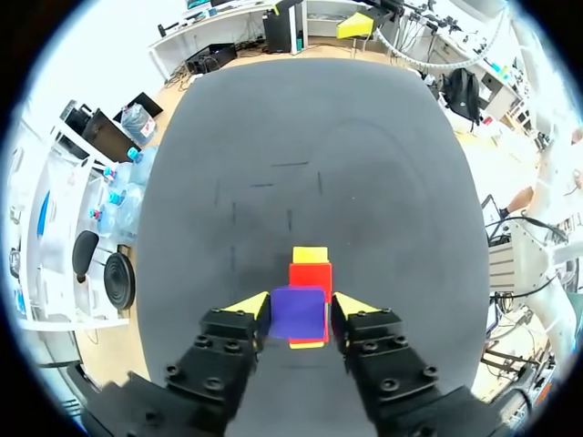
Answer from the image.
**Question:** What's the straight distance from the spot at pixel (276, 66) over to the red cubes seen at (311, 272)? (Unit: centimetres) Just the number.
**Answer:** 51.2

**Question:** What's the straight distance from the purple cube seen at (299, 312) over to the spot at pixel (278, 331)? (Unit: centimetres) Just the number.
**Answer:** 2.0

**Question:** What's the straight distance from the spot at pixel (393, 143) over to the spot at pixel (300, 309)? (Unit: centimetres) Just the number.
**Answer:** 32.7

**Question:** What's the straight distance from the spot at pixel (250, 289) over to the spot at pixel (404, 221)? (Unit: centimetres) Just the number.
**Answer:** 24.7

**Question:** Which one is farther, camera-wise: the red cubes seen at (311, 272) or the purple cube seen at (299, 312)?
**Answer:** red cubes

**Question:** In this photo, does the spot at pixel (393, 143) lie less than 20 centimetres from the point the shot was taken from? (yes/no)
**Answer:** no

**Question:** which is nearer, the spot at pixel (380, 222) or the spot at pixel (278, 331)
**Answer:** spot at pixel (278, 331)

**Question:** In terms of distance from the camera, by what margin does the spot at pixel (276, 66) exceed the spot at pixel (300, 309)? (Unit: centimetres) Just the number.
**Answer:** 28.1

